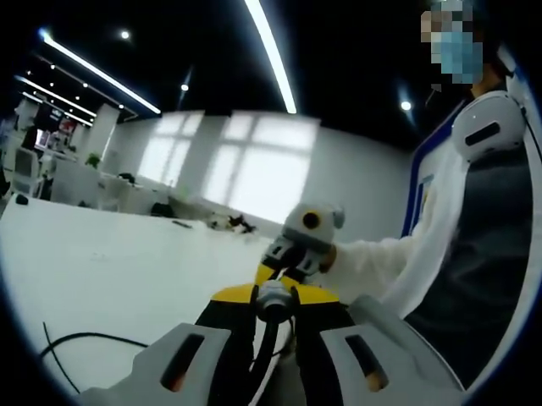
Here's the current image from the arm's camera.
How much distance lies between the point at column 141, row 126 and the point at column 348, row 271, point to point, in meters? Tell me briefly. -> approx 5.53 metres
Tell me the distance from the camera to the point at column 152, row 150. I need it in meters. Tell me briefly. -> 3.38 metres or so.
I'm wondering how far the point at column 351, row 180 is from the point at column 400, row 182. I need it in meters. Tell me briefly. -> About 0.86 metres, straight-line.
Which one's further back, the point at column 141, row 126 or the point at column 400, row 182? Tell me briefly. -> Probably the point at column 141, row 126.
